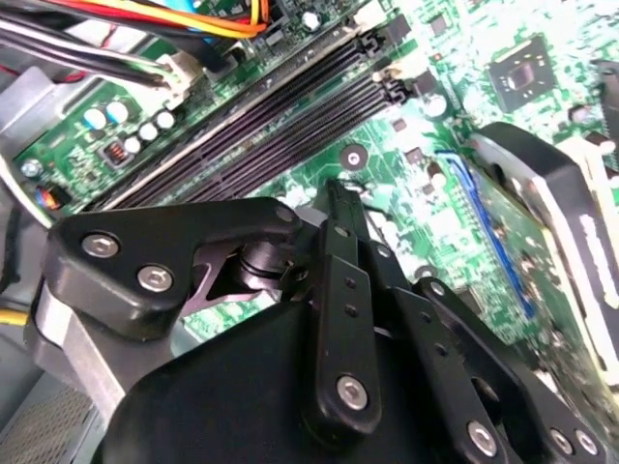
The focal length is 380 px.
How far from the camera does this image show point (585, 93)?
0.495 ft

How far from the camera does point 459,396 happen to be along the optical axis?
0.241 feet

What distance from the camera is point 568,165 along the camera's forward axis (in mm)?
98

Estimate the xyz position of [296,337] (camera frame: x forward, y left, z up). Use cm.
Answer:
(7.8, 0.3, -2.2)

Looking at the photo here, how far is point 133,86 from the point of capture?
0.386ft

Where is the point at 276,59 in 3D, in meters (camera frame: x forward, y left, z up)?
(0.145, 0.012, 0.065)

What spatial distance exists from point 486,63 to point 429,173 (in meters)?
0.047

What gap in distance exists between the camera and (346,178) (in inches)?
6.70

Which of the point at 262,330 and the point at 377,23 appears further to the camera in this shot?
the point at 377,23

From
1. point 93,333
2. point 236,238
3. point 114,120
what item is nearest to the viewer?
point 93,333

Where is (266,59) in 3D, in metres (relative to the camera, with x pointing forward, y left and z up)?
(0.145, 0.016, 0.065)

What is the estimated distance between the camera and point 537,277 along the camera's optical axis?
0.137 meters

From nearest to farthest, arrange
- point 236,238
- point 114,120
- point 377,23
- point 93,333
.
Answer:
point 93,333, point 236,238, point 377,23, point 114,120

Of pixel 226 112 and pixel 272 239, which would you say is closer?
pixel 272 239

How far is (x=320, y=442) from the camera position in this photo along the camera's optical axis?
6.0 cm

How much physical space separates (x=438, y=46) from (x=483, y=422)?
129mm

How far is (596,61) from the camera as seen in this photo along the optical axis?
0.145 metres

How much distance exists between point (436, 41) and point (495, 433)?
13.1 cm

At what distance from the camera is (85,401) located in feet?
0.543

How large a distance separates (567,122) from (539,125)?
0.038 ft

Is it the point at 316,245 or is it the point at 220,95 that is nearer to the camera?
the point at 316,245

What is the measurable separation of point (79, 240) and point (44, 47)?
0.059m

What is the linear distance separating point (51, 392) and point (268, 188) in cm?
15.7
